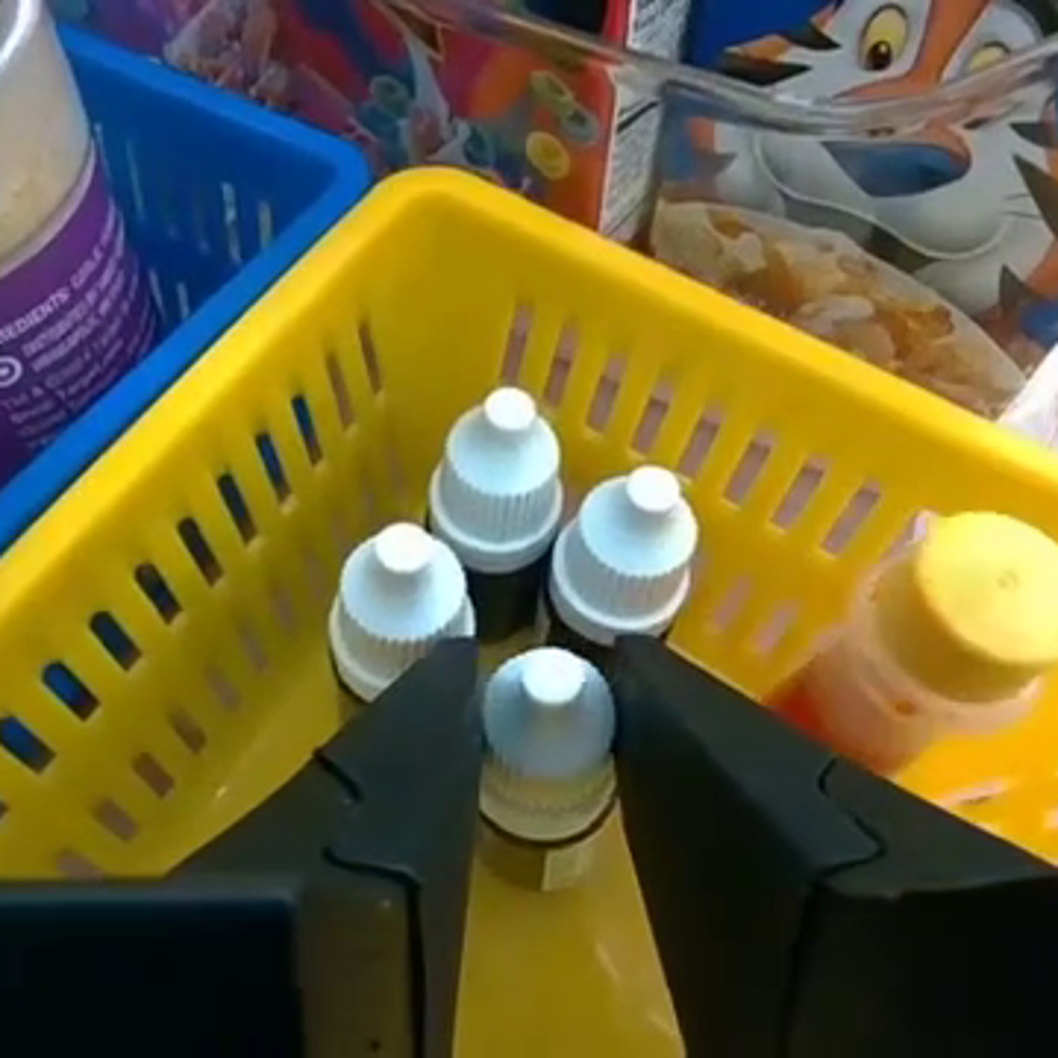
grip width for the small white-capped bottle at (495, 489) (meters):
0.017
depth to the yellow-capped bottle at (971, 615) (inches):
3.4
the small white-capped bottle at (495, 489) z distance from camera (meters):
0.115
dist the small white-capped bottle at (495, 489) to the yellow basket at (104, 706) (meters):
0.054
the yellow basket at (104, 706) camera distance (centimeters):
11.5
